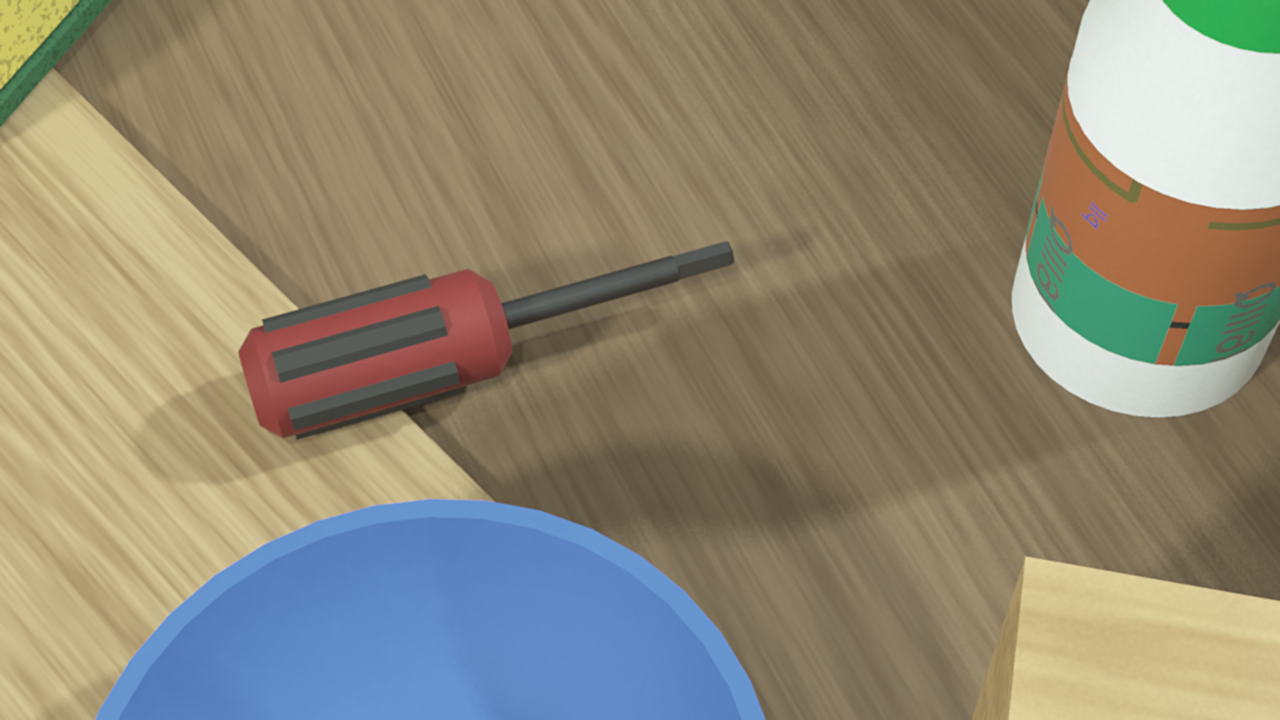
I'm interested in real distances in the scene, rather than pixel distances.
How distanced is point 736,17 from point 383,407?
4.50 inches

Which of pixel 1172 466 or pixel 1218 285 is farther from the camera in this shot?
pixel 1172 466

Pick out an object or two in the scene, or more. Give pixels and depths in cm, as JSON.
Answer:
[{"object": "screwdriver", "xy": [415, 341], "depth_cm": 29.8}]

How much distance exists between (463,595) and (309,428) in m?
0.044

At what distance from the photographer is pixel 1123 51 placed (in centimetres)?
26.5

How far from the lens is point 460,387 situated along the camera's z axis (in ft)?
1.042

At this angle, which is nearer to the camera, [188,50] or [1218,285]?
[1218,285]

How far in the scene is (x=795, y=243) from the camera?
335mm

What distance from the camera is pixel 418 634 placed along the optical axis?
0.277 metres

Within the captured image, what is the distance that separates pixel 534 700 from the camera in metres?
0.276

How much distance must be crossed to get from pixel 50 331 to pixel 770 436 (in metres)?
0.124

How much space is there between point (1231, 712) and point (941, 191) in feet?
0.446

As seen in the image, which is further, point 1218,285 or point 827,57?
point 827,57

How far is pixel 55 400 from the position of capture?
0.313 m

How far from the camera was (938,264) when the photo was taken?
332 millimetres

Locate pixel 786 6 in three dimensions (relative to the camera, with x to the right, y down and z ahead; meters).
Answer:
(0.029, -0.069, 0.368)

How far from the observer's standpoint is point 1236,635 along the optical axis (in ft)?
0.768

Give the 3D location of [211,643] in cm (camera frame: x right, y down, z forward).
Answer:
(-6.0, 4.0, 26.5)
